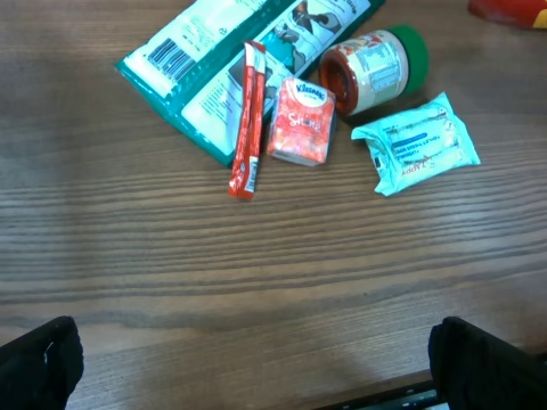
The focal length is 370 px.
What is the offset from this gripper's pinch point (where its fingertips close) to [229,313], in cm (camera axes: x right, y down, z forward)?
(-3.6, 6.5, 24.1)

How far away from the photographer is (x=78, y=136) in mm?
330

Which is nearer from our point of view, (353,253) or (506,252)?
(353,253)

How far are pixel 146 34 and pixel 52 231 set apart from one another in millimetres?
207

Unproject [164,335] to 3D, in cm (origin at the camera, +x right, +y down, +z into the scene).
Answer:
(-9.6, 11.5, 32.1)

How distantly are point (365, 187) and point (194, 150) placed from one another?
0.176 m

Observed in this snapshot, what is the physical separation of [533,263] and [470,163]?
0.453 feet

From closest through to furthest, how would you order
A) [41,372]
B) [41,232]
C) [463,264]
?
[41,372] < [41,232] < [463,264]

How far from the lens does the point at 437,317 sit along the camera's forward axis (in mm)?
379

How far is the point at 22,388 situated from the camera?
0.238 ft

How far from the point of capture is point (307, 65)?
376 mm

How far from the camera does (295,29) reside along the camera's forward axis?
14.87 inches

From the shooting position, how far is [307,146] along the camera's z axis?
0.344 metres

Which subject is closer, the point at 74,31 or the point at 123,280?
the point at 123,280

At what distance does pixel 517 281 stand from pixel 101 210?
1.419 ft

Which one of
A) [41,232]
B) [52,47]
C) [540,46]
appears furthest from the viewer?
[540,46]

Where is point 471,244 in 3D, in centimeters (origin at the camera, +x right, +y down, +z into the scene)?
(21.0, 4.2, 40.0)

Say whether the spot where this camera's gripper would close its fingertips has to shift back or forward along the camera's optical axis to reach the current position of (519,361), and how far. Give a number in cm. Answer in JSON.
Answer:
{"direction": "back", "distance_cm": 2.5}

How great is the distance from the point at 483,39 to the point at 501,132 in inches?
4.55

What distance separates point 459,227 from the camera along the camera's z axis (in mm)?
400

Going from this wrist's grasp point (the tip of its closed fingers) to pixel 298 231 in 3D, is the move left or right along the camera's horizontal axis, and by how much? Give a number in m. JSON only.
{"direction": "right", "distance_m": 0.028}

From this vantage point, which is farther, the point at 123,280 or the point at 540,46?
the point at 540,46

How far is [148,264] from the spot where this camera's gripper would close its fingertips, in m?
0.256

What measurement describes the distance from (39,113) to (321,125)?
26.0 centimetres

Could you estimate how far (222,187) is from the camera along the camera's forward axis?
1.153ft

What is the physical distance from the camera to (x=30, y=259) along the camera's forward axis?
0.307 metres

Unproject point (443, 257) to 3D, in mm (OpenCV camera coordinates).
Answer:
(177, 55, 391)
